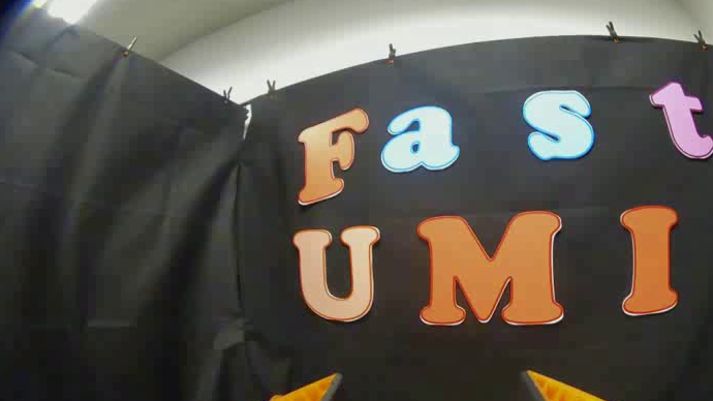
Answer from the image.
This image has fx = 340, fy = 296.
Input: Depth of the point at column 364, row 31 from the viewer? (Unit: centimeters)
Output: 118.6
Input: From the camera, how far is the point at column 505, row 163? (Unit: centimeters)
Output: 75.3
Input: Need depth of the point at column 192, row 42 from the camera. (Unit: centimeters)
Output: 191.4
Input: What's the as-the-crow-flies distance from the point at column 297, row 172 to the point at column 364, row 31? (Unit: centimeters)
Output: 69.1
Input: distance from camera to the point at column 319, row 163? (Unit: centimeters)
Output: 103.1
